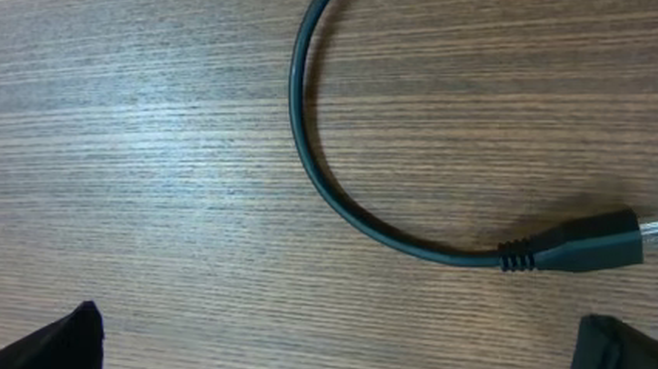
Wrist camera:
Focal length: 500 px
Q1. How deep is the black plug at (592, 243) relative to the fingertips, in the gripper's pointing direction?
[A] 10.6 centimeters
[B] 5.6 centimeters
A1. B

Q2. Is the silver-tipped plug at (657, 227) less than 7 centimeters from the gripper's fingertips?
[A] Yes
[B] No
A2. B

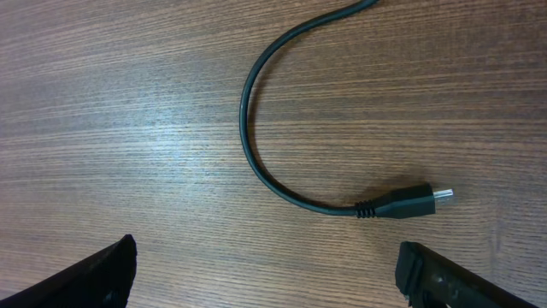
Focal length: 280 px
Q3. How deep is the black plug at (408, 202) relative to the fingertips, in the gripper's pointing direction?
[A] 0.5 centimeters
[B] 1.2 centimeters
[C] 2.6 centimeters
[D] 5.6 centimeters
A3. D

